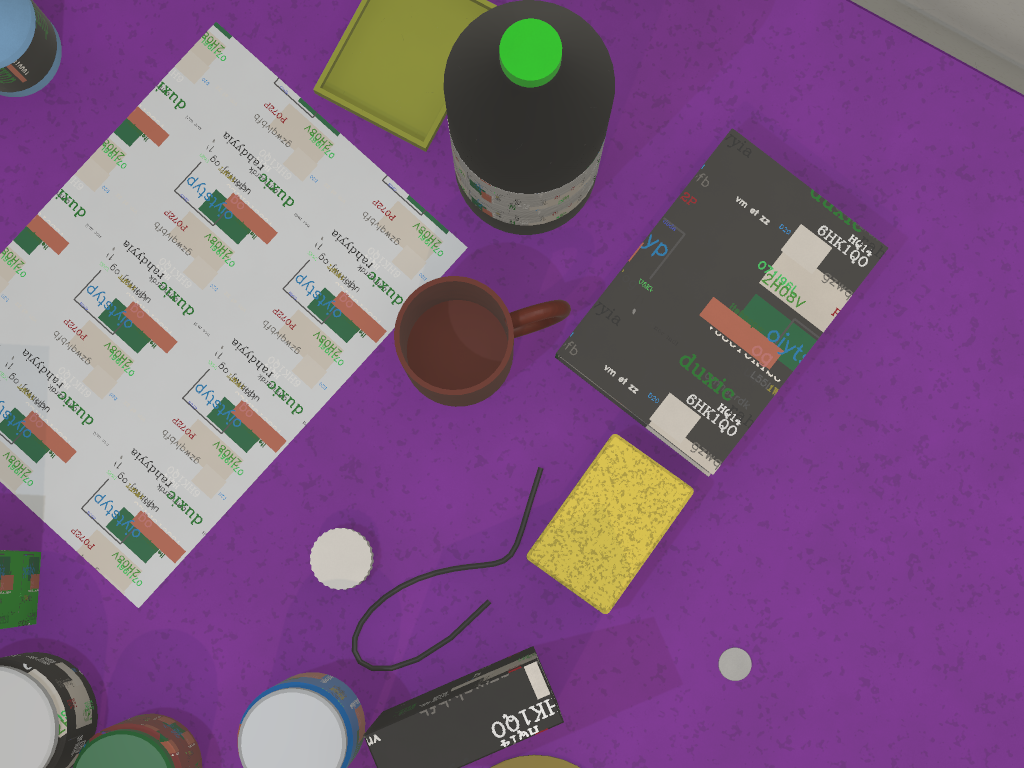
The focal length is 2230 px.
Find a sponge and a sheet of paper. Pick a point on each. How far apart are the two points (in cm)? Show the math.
Sponge: at (610, 524), depth ≈ 132.0 cm
Sheet of paper: at (194, 309), depth ≈ 136.6 cm
Difference across the image ≈ 28.4 cm
Depth difference = 136.6 - 132.0 = 4.6 cm
Total distance = sqrt(difference across the image^2 + depth difference^2) = sqrt(28.4^2 + 4.6^2) = 28.8 cm
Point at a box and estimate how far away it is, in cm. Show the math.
Location: (467, 717)
Edge pixels: (374, 759), (549, 683)
Span in pixels = sqrt((549 - 374)^2 + (759 - 683)^2) = 191 px
Real span ≈ 10.0 cm
Distance = focal length * real span / span in pixels = 2230 * 10.0 / 191 = 116.8 cm
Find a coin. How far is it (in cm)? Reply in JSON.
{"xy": [735, 664], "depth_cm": 134.8}
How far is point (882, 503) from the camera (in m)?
1.358
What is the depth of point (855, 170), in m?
1.374
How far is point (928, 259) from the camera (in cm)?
136.9
